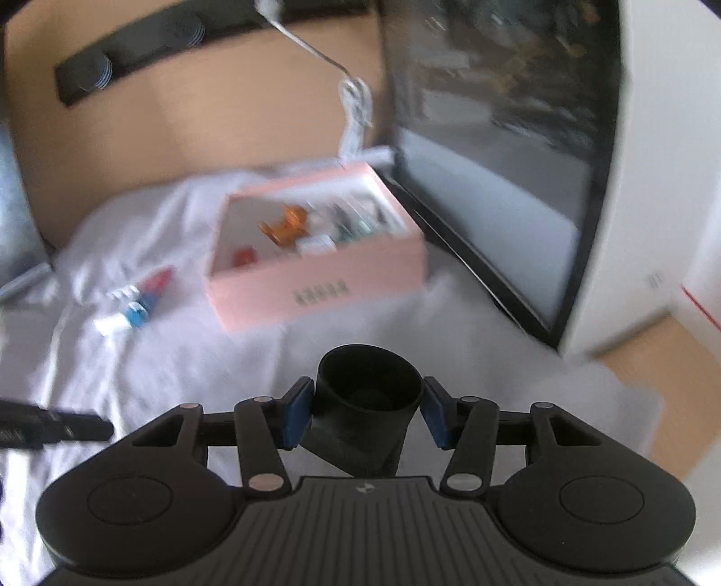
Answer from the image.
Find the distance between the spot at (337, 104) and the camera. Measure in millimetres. About 438 millimetres.
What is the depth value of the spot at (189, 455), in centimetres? About 6.1 centimetres.
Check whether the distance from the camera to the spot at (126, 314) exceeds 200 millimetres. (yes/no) Yes.
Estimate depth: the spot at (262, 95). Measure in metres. About 0.406 metres.
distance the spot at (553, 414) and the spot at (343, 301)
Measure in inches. About 9.4 inches.
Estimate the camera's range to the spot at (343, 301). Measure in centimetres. About 30.4 centimetres.
